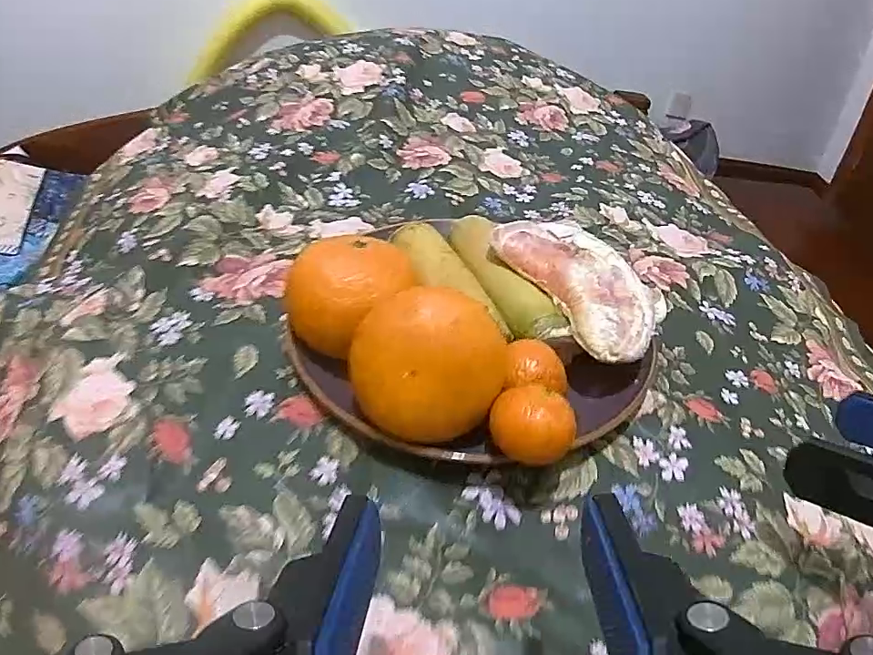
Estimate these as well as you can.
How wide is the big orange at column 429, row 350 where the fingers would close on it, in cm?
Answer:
About 6 centimetres.
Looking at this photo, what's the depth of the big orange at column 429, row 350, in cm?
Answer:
21 centimetres.
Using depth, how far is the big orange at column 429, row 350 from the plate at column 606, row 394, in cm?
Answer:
Around 10 centimetres, point to point.
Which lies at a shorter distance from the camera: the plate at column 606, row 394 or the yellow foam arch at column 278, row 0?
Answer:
Closer: the plate
